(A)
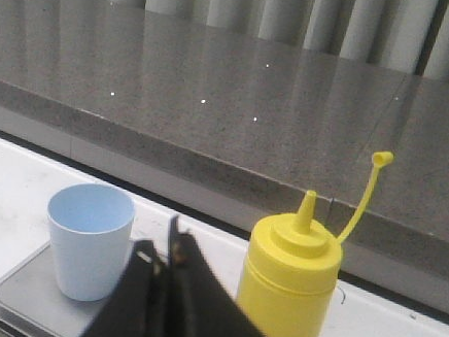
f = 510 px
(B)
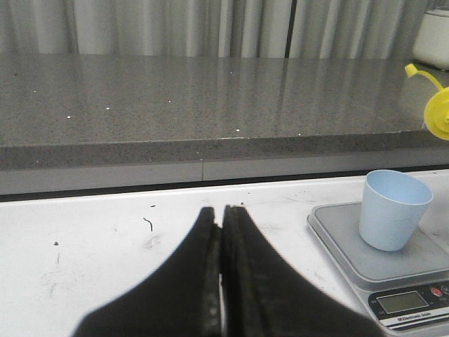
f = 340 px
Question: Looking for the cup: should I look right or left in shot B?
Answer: right

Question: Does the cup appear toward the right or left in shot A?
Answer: left

